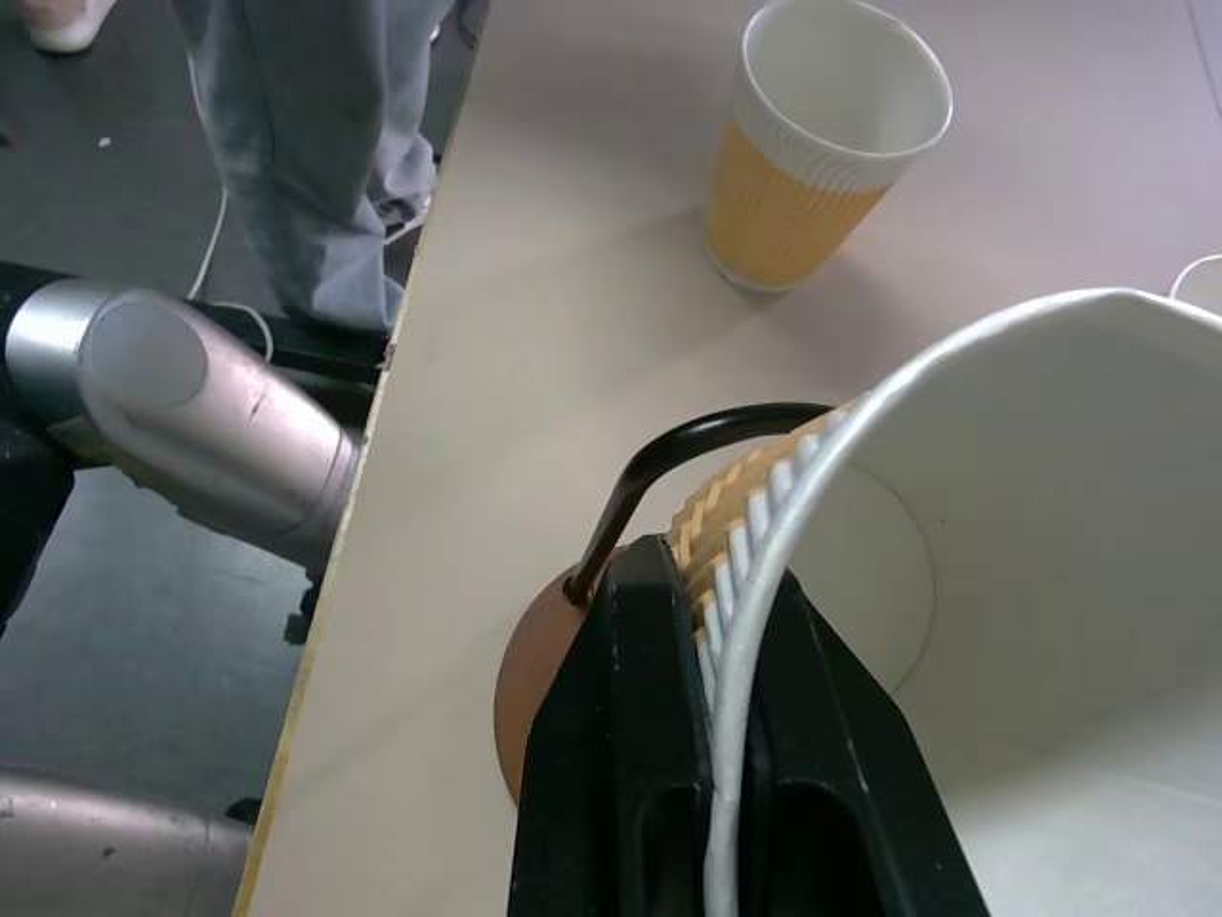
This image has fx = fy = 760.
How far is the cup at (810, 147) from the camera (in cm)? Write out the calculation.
Actual size ≈ 6.2 cm
Edges: (725, 128), (904, 168)
Size in the image = √((904 − 725)² + (168 − 128)²) = 183 px
Depth = focal length × actual size ÷ size in the image = 760 × 6.2 ÷ 183 = 25.7 cm
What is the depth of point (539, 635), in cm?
23.7
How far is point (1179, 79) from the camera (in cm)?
43.1
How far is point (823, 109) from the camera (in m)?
0.28
